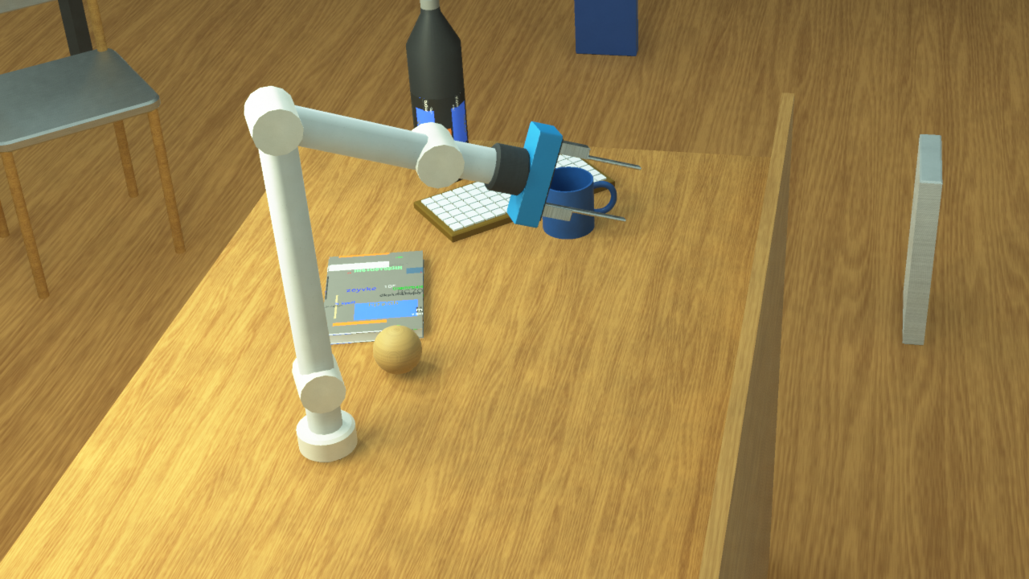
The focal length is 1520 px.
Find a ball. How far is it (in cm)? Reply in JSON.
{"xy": [397, 349], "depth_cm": 203.4}
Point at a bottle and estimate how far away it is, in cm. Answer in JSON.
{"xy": [436, 72], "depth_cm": 240.6}
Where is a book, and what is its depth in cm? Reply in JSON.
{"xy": [374, 295], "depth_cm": 221.4}
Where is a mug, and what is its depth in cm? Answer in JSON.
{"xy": [576, 195], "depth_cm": 231.0}
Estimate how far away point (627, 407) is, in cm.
199.0
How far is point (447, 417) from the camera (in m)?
1.99
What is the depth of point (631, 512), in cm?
181.8
